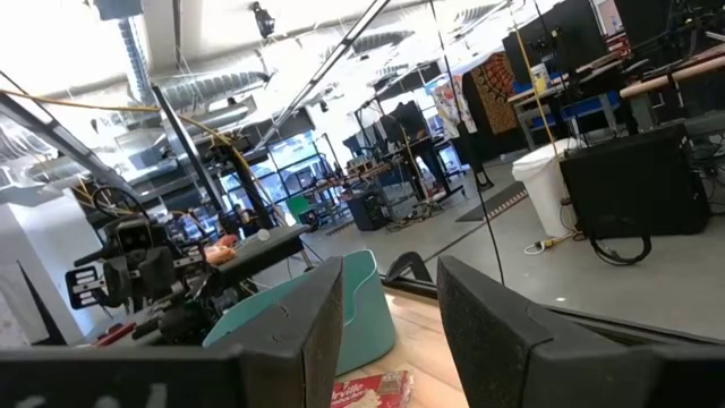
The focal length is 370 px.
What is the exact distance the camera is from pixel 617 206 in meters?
2.003

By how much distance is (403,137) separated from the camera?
4.718 meters

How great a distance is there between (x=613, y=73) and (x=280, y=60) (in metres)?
3.432

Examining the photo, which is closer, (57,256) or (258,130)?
(57,256)

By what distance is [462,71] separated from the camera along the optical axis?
4836 millimetres

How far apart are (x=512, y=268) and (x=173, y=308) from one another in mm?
2189

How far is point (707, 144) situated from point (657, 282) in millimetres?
906

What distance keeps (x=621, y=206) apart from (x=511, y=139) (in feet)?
9.644

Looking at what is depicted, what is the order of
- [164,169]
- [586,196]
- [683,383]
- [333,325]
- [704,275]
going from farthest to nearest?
1. [164,169]
2. [586,196]
3. [704,275]
4. [333,325]
5. [683,383]

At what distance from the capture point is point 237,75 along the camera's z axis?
411.4cm

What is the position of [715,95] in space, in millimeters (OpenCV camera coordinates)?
(1894, -588, 1942)

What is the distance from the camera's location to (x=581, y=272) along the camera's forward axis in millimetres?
1988

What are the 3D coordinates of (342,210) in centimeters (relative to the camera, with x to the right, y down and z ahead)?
(-26.1, 6.1, 522.7)

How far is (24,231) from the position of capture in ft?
11.175

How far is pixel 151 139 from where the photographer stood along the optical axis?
14.700 ft

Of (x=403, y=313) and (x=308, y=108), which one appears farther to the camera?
(x=308, y=108)

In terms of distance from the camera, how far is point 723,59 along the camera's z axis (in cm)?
174.6
